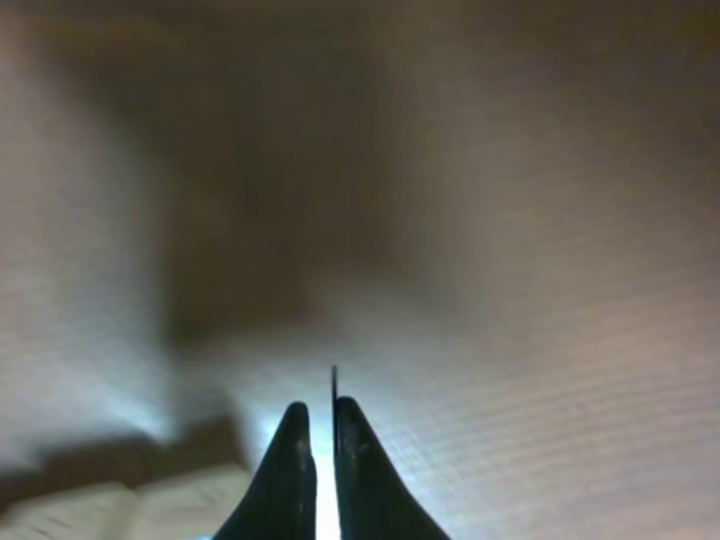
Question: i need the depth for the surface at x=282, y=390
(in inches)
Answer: The surface at x=282, y=390 appears at a camera distance of 5.1 inches.

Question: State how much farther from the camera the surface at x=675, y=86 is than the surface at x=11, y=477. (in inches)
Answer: Compared with the surface at x=11, y=477, the surface at x=675, y=86 is farther from the lens by 1.2 inches.

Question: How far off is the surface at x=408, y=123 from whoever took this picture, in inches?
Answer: The surface at x=408, y=123 lies at roughly 5.2 inches from the camera.

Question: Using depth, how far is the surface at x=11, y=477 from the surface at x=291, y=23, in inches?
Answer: A string stretched from the surface at x=11, y=477 to the surface at x=291, y=23 would measure 5.5 inches.

